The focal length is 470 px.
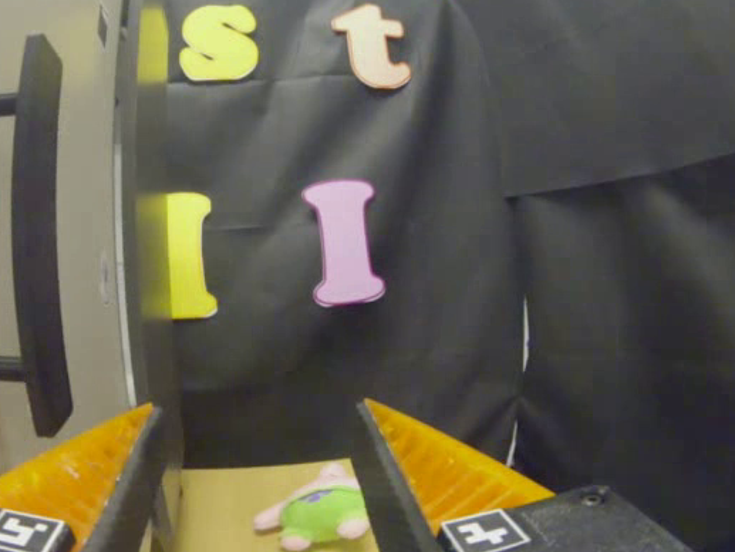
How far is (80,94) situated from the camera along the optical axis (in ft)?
0.894

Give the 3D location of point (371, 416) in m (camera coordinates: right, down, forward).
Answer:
(0.003, 0.053, 0.146)

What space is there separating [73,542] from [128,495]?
2.8cm

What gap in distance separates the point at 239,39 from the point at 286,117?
0.284 metres

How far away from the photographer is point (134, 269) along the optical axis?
0.407 meters

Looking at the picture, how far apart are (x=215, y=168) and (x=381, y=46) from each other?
562 millimetres

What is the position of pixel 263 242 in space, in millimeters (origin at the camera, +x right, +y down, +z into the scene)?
(-231, -84, 998)

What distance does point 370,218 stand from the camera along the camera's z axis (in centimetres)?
103.4

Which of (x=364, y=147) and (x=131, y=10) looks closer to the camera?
(x=131, y=10)

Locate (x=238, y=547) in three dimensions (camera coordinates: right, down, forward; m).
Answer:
(-0.170, 0.502, 0.594)

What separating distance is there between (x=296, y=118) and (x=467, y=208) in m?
0.473

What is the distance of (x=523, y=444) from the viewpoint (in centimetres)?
109.8

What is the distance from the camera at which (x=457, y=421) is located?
1112 mm

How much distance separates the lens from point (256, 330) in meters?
0.995

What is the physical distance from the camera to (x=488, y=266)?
3.533 ft

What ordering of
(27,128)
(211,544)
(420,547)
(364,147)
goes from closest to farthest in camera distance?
(420,547) → (27,128) → (211,544) → (364,147)

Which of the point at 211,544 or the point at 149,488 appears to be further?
the point at 211,544

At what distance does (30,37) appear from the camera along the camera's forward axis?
3.75 inches

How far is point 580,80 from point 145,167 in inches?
33.46

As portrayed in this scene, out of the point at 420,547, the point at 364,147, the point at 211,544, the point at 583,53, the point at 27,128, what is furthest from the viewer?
the point at 364,147

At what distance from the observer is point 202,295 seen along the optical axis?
0.967 metres

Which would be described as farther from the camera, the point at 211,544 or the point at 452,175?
the point at 452,175

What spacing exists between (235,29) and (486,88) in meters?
0.678
